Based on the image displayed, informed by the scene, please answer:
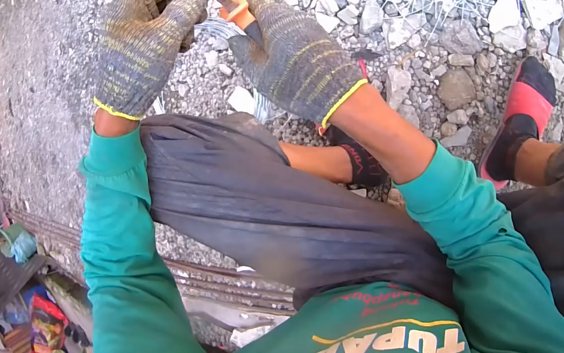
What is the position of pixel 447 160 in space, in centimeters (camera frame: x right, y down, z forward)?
(16.5, -1.1, 27.7)

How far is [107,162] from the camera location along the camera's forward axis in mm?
259

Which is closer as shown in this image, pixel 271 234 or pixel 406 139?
pixel 406 139

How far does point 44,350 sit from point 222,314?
206.6 centimetres

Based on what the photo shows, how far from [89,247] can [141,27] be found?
10.02 inches

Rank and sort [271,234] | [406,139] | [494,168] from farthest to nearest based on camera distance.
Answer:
[494,168] > [271,234] > [406,139]

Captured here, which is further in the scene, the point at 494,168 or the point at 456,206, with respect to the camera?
the point at 494,168

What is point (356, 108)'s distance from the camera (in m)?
0.257

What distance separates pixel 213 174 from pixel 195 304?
88.3 centimetres

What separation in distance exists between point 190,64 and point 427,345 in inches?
33.13

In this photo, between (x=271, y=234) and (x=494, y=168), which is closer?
(x=271, y=234)

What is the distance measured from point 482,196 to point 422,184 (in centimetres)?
7.3

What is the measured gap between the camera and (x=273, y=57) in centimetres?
25.4

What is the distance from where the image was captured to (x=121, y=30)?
0.682ft

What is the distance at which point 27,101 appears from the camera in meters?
1.472

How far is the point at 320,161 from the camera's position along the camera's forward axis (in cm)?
56.8

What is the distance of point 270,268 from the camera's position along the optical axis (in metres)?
0.442

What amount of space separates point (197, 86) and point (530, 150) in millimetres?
807

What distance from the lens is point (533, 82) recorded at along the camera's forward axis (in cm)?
44.1

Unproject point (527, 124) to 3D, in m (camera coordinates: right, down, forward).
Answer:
(0.451, -0.075, 0.427)

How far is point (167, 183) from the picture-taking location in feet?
1.143

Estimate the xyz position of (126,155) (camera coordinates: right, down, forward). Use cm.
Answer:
(-15.1, -1.8, 27.5)

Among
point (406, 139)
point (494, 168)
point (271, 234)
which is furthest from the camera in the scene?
point (494, 168)
